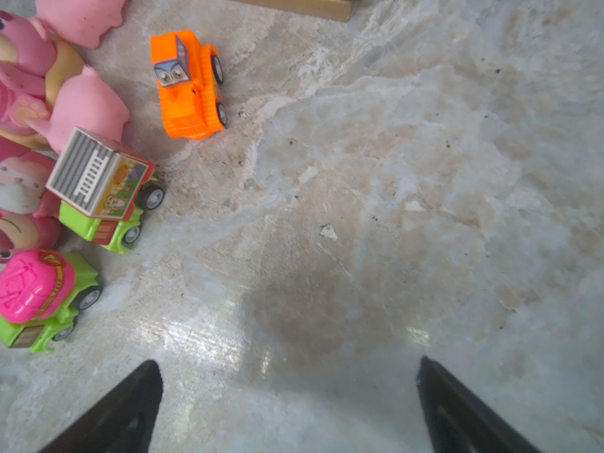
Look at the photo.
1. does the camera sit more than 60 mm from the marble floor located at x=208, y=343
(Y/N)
Y
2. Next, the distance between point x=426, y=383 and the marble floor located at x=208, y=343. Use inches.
4.1 in
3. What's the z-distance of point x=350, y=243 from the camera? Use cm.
13.7 cm
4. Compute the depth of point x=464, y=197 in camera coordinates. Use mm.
132 mm
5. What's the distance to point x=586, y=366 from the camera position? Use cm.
12.5 cm
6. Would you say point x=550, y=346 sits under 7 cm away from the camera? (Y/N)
N
